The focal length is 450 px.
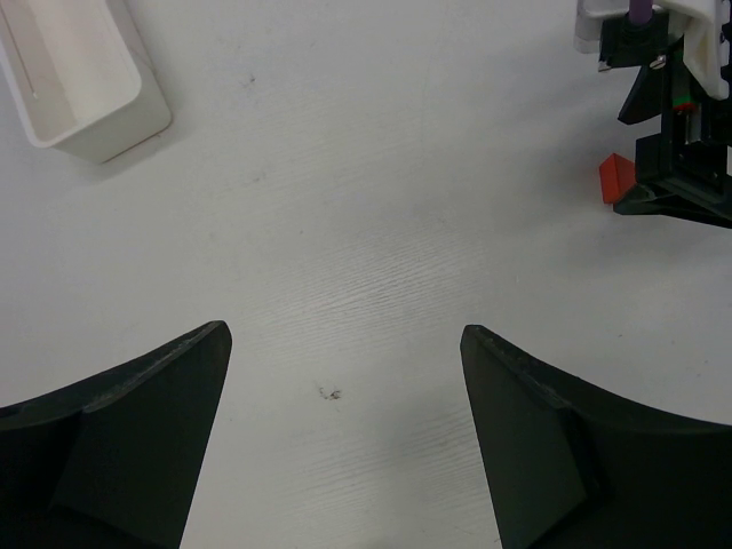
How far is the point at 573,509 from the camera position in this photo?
0.243 feet

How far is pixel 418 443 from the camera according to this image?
12.76 inches

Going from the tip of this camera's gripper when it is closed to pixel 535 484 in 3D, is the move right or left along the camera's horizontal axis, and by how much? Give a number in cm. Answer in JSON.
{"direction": "right", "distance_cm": 4.1}

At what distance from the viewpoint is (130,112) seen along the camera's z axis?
339mm

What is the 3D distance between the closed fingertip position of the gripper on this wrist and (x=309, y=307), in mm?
202

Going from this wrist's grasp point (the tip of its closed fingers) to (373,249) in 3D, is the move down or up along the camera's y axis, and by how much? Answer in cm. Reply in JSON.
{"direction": "up", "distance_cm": 4.2}

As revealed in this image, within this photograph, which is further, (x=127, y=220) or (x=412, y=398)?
(x=127, y=220)

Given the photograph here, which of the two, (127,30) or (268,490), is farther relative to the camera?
(127,30)

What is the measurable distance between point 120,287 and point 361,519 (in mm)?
268

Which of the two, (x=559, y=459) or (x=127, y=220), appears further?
(x=127, y=220)

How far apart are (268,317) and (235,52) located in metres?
0.234

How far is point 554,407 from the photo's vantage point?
0.265 ft

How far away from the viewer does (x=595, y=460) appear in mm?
67

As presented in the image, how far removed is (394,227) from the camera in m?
0.348

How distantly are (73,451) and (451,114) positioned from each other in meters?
0.346

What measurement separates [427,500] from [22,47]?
49.4cm

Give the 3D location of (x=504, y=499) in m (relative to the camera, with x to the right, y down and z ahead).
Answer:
(0.035, 0.053, 0.108)

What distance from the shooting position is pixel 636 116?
0.302 meters

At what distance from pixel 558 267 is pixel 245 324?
242mm

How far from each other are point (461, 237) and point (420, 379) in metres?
0.111

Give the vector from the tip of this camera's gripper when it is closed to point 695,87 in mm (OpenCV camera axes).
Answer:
(146, -99, 37)

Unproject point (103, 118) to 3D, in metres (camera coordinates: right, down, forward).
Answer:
(-0.193, -0.122, 0.330)

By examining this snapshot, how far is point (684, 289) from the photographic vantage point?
0.313 metres

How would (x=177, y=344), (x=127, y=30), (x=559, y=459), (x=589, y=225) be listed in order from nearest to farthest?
(x=559, y=459)
(x=177, y=344)
(x=589, y=225)
(x=127, y=30)

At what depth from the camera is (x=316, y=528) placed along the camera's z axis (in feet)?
1.069

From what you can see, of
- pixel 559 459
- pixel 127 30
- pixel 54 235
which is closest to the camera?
pixel 559 459

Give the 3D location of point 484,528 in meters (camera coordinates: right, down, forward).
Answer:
(0.086, 0.173, 0.311)
